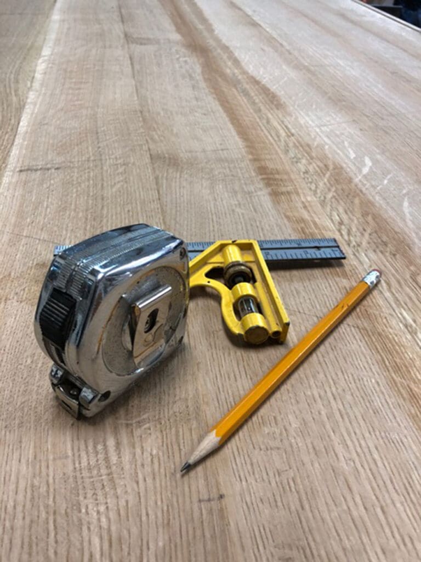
Question: how long is the steel ruler
I need it in inches.
Answer: It measures roughly 5.9 inches.

